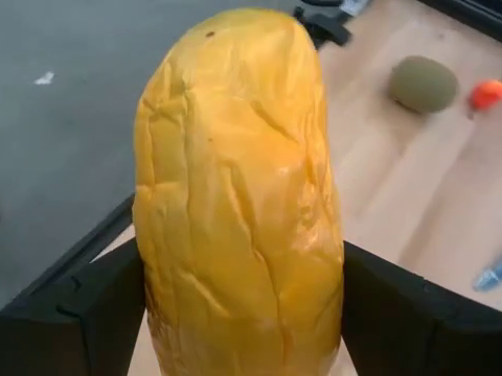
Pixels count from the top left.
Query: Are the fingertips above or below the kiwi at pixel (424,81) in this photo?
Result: below
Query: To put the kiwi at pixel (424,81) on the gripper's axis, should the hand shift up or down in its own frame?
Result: up
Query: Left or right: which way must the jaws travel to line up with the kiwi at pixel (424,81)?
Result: right
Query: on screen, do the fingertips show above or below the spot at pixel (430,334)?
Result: above
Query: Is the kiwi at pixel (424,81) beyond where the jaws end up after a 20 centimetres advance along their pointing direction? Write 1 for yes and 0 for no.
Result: 1
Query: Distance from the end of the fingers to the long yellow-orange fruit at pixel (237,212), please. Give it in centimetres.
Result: roughly 3.8 centimetres
